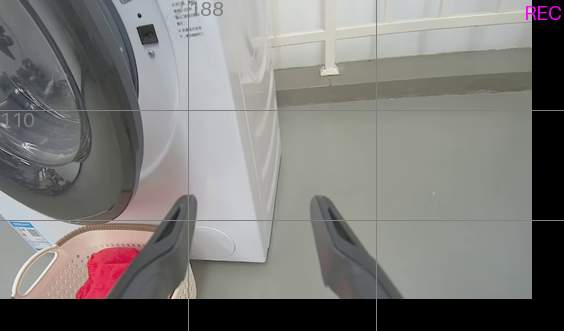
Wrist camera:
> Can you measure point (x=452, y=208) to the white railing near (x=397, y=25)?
My estimate is 79.2 centimeters.
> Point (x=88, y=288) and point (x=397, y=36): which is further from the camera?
Point (x=397, y=36) is further.
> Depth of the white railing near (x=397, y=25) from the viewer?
Maybe 117.4 centimeters.
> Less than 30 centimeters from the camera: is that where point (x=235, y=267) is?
No.
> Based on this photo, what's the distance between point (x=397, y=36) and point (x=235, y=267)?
About 113.4 centimeters, straight-line.
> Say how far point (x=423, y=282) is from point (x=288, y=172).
43.6 centimeters or so.
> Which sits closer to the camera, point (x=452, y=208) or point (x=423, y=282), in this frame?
Point (x=423, y=282).
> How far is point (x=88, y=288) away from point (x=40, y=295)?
That's roughly 9.4 centimeters.
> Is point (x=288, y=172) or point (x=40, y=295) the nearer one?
Closer: point (x=40, y=295)
